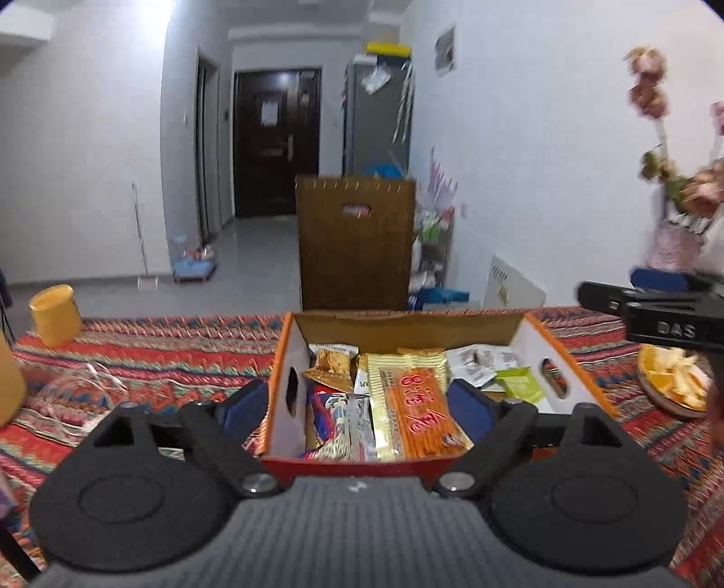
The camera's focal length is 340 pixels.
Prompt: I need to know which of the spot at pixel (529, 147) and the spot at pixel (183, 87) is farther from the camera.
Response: The spot at pixel (183, 87)

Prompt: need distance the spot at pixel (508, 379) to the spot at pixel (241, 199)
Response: 4.54 metres

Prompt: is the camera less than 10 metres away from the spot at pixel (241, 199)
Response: Yes

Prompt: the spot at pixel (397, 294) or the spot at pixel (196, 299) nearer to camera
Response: The spot at pixel (397, 294)

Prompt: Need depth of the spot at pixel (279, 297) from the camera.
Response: 2.29 metres

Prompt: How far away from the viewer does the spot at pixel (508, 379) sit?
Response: 0.38 metres

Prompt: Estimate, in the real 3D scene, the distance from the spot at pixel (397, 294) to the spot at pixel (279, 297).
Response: 1.32 metres

